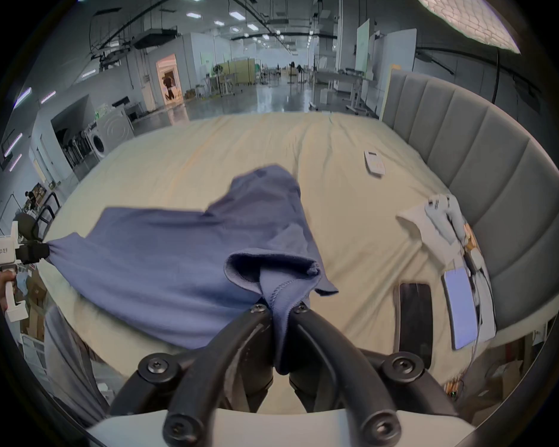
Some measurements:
### quick check: pixel [236, 194] or the dark phone at [415, 321] closer to cam?
The dark phone at [415, 321]

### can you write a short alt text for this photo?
a robot gripper holds part of a bluish-purple garment spread over a bed in a big, bright indoor space.

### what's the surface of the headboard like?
it's padded, with seams dividing it into wide panels.

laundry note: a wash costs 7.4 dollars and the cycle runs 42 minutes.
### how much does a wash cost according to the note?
a wash costs 7.4 dollars.

### Compute the depth of pixel [216, 208] in camera coordinates.
0.320 m

### Compute the depth of pixel [355, 270] in camera coordinates.
0.248 m

### i need the depth for the shirt at [166, 260]
0.238 m

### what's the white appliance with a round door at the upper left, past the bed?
a front-loading washing machine

